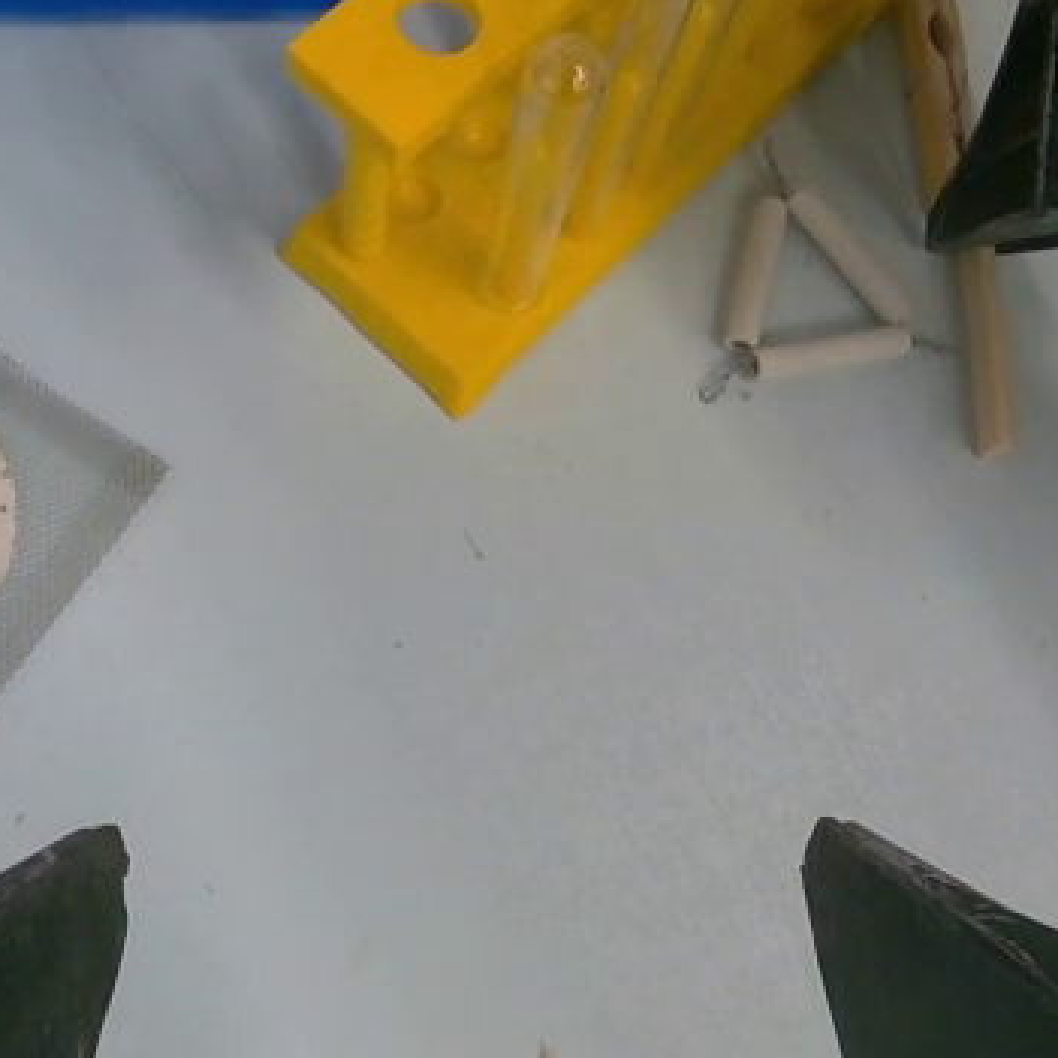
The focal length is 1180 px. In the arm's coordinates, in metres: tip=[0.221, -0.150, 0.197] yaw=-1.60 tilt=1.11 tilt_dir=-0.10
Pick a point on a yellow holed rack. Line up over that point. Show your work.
Yellow holed rack: pixel (393, 248)
Spot straight below the gripper: (387, 894)
Error right in the image ≈ -0.001 m
Error up in the image ≈ 0.196 m
Image right, in the arm's axes = (cos(yaw), sin(yaw)) = (cos(-1.60), sin(-1.60)) = (-0.029, -1.000)
Image up, in the arm's axes = (-sin(yaw), cos(yaw)) = (1.000, -0.029)
Move = error right · image right + error up · image up = -0.001 · (-0.029, -1.000) + 0.196 · (1.000, -0.029) = (0.196, -0.005) m
New position = tip + move = (0.221, -0.150) + (0.196, -0.005) = (0.417, -0.155) m
Distance to move = √(0.196² + (-0.005)²) = 0.196 m
Lined up before the move (within 0.02 m)? 0.196 ≥ 0.02, so no
